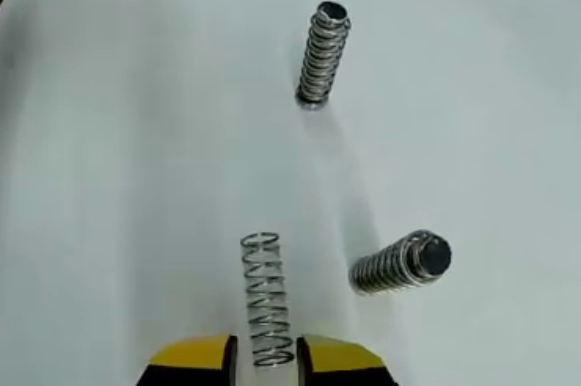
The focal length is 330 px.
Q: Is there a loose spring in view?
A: yes
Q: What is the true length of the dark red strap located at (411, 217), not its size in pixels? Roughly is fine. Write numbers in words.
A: can't see any dark red strap
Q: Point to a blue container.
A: not found
